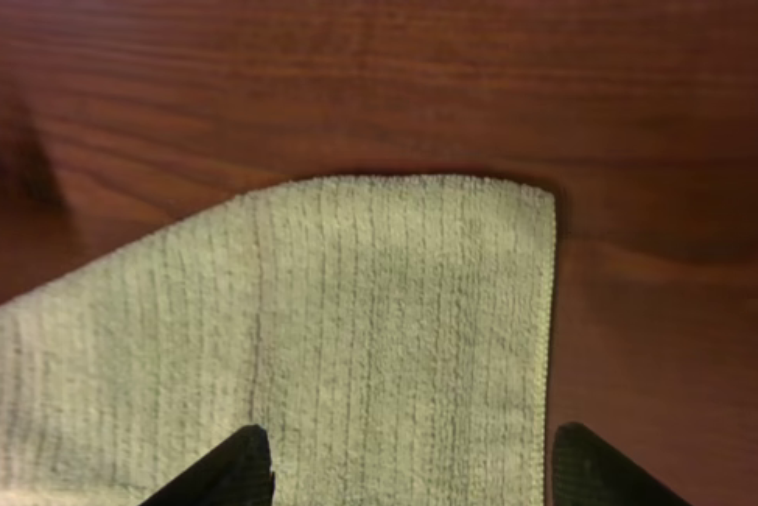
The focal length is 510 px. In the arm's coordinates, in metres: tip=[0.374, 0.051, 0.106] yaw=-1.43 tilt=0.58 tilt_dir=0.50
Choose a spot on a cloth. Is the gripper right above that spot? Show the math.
Cloth: pixel (327, 313)
Spot straight below the gripper: (466, 395)
Gap right in the image ~ -0.060 m
Gap up in the image ~ 0.033 m
Image right, in the arm's axes = (cos(yaw), sin(yaw)) = (cos(-1.43), sin(-1.43)) = (0.140, -0.990)
Image up, in the arm's axes = (-sin(yaw), cos(yaw)) = (0.990, 0.140)
Move = gap right * image right + gap up * image up = -0.060 * (0.140, -0.990) + 0.033 * (0.990, 0.140) = (0.024, 0.064) m
Target = tip + move = (0.374, 0.051) + (0.024, 0.064) = (0.398, 0.115) m
Distance to move = sqrt(0.024**2 + 0.064**2) = 0.068 m
Lined up (within 0.02 m)? 0.068 >= 0.02, so no
